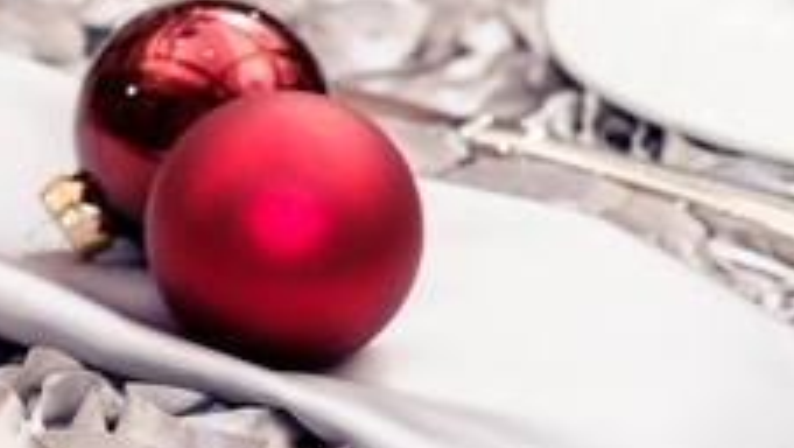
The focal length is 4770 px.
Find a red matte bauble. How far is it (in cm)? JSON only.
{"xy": [285, 229], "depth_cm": 102.2}
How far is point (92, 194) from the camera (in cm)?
108.6
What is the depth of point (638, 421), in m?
1.024
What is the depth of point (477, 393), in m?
1.035
